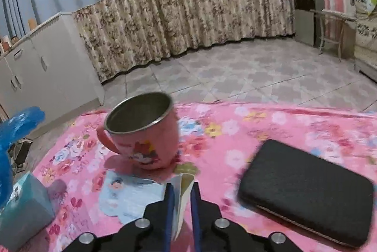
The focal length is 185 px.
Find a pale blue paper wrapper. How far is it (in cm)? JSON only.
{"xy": [135, 194], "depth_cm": 19.5}
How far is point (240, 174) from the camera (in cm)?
18.4
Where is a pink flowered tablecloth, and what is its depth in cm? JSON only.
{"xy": [285, 123], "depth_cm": 21.9}
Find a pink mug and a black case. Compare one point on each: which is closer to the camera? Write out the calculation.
Pink mug: pixel (144, 134), depth ≈ 16.3 cm
Black case: pixel (308, 191), depth ≈ 13.4 cm
Comparison: 13.4 < 16.3
Answer: black case
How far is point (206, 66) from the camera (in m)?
1.667
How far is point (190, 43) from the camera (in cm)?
201.5
